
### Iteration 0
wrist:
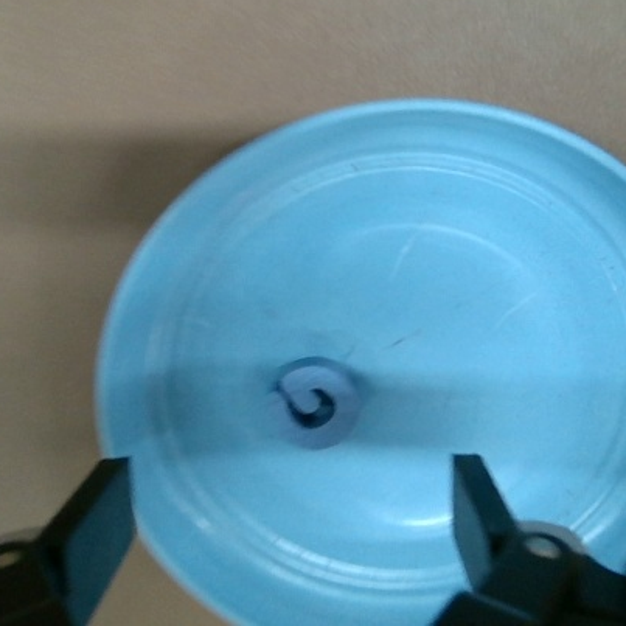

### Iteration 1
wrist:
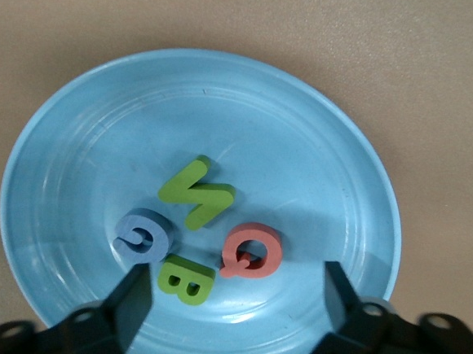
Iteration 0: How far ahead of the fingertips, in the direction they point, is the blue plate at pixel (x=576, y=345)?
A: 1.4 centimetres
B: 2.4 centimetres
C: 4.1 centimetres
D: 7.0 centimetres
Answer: C
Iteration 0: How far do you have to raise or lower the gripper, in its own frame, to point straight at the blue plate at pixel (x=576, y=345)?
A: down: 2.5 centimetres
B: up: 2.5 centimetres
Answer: B
